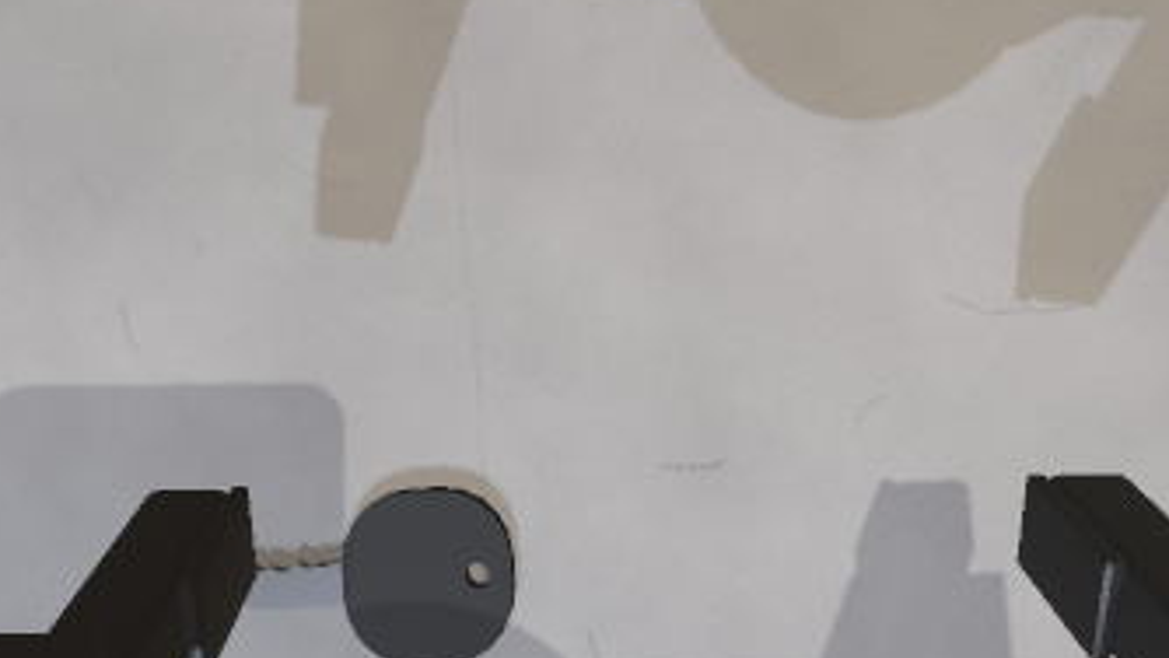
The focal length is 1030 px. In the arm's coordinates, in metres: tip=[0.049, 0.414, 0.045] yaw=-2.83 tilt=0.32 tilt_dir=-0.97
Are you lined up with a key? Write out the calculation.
Key: pixel (411, 579)
Where the gripper would land: (641, 467)
Error right in the picture ≈ -0.037 m
Error up in the picture ≈ -0.017 m
Picture right, in the arm's axes = (cos(yaw), sin(yaw)) = (cos(-2.83), sin(-2.83)) = (-0.952, -0.307)
Picture up, in the arm's axes = (-sin(yaw), cos(yaw)) = (0.307, -0.952)
Move = error right * picture right + error up * picture up = -0.037 * (-0.952, -0.307) + (-0.017) * (0.307, -0.952) = (0.030, 0.028) m
New position = tip + move = (0.049, 0.414) + (0.030, 0.028) = (0.079, 0.442) m
Distance to move = sqrt(0.030^2 + 0.028^2) = 0.041 m
Lined up (within 0.02 m)? 0.041 >= 0.02, so no
